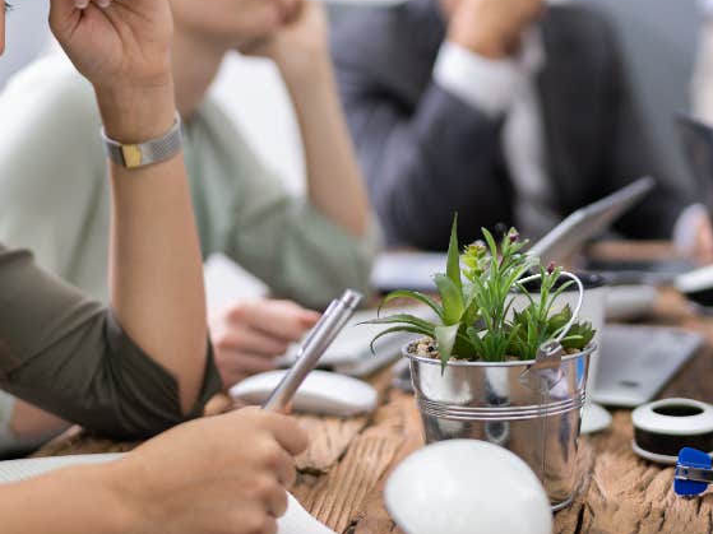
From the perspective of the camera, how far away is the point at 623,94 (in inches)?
98.9

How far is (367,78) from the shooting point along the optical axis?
241 cm

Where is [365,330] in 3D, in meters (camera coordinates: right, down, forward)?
(0.01, 0.06, 1.30)

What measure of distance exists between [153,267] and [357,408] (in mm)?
198

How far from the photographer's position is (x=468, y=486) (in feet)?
2.15

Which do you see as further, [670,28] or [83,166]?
[670,28]

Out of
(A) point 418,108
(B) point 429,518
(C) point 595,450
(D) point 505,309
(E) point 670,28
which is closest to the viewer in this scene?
(B) point 429,518

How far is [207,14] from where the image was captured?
5.01 ft

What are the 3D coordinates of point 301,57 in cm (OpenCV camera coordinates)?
(-7, -27, 170)

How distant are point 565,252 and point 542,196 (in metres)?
1.36

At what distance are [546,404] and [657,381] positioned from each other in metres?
0.37

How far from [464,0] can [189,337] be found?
1.29 metres

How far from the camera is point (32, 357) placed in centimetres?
103

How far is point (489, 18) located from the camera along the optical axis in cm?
213

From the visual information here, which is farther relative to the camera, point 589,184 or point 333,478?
point 589,184

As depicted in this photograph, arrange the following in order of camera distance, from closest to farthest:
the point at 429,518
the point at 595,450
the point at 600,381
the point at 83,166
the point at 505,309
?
the point at 429,518 → the point at 505,309 → the point at 595,450 → the point at 600,381 → the point at 83,166

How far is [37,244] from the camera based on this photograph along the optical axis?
4.43 ft

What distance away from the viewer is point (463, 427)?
78 cm

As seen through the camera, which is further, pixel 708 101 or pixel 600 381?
pixel 708 101

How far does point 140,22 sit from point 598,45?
1.67m

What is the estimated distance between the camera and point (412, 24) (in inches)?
96.5

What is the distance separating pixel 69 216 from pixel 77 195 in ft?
0.07

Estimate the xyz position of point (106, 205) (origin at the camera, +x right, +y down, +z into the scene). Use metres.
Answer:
(-0.27, -0.07, 1.40)
